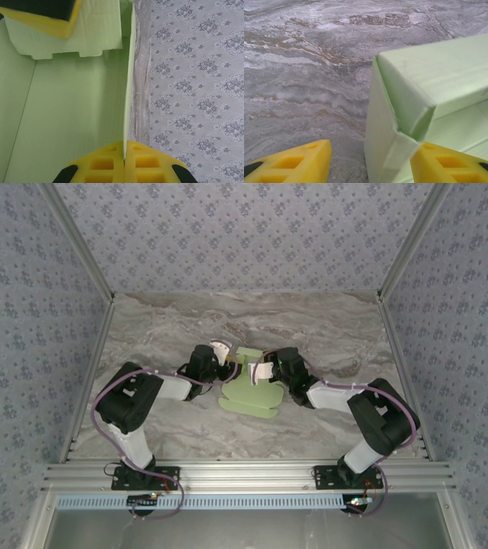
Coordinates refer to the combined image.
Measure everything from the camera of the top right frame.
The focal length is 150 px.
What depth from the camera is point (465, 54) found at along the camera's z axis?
6.7cm

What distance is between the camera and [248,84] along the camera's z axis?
15.3cm

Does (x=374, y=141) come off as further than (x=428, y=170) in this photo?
Yes

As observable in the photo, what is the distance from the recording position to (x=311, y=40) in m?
0.204

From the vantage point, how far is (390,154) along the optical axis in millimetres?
61

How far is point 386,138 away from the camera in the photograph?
62mm

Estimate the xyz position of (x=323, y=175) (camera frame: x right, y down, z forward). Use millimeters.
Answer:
(-24, 46, 81)

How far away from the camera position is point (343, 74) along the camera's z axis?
0.183m

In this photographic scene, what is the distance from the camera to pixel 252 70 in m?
0.163

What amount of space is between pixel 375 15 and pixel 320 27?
10.2cm

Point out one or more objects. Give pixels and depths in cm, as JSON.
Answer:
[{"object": "paper box", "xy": [404, 114], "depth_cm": 5.3}]

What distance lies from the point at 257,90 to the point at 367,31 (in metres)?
0.171

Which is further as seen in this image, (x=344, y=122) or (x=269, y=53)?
(x=269, y=53)

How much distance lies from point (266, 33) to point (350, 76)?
12.7 cm

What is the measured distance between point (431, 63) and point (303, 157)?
7.0 centimetres

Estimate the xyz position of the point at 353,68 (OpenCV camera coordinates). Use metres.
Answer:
(-0.018, -0.030, 0.191)

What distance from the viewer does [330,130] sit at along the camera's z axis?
0.144 metres

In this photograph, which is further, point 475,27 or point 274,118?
point 475,27
